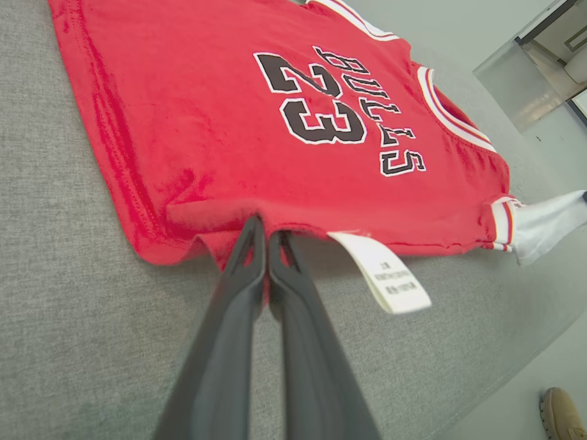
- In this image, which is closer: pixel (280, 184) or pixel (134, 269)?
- Pixel (134, 269).
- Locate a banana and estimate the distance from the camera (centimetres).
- Banana not visible.
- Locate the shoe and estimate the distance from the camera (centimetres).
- (564, 416), 95.5 cm
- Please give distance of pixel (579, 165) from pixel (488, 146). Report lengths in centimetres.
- 273.7 cm.
